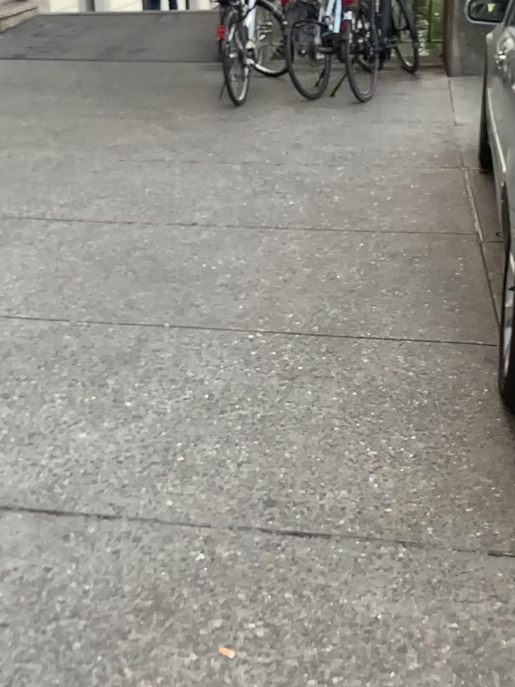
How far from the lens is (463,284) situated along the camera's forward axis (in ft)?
12.4

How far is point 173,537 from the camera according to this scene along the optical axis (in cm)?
234

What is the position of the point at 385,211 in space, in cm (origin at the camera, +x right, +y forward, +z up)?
(60, 457, 62)

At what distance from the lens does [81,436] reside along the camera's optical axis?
276 cm

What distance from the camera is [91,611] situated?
2112 millimetres

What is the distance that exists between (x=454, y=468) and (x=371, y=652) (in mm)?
730

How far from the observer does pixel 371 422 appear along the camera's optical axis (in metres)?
2.83

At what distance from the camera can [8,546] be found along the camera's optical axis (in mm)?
2308

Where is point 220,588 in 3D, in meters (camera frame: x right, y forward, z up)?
(-0.08, 2.18, -0.53)

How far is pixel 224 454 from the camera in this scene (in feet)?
8.76

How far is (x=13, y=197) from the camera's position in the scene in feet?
15.6

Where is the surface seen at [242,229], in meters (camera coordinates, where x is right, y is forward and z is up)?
(-0.07, 4.34, 0.51)

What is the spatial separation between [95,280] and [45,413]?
1.05 m

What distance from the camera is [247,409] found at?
290cm
